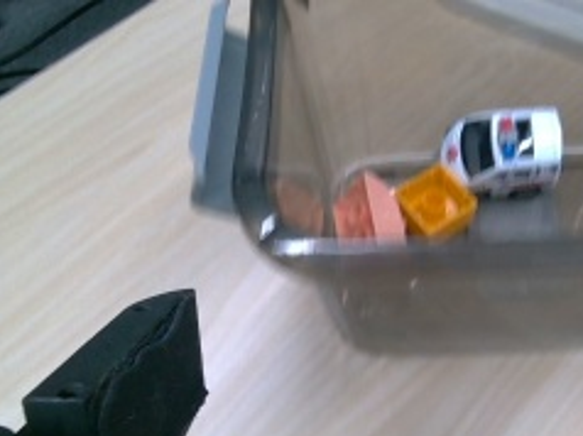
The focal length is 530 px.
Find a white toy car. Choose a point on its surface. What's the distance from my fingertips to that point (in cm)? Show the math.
Where the fingertips would meet: at (402, 329), depth ~ 11.4 cm
White toy car: at (503, 143), depth ~ 27.2 cm
Ahead = object depth - fingertip depth = 27.2 - 11.4 = 15.8 cm
Right of the fingertips ~ 6.5 cm
Down from the fingertips ~ -8.5 cm
Straight-line distance = sqrt(ahead**2 + right**2 + down**2) = sqrt(15.8**2 + 6.5**2 + (-8.5)**2) = 19.1 cm
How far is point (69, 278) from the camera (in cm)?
30.3
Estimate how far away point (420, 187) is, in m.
0.29
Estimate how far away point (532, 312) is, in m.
0.22
